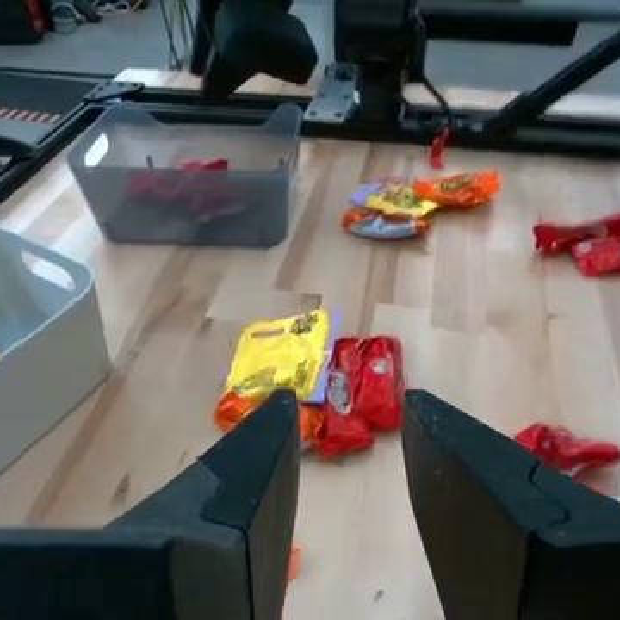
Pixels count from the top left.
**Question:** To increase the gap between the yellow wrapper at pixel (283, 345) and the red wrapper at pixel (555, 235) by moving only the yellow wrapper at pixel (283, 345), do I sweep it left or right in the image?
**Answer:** left

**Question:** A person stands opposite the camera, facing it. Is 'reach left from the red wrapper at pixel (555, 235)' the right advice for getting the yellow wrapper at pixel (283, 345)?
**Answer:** no

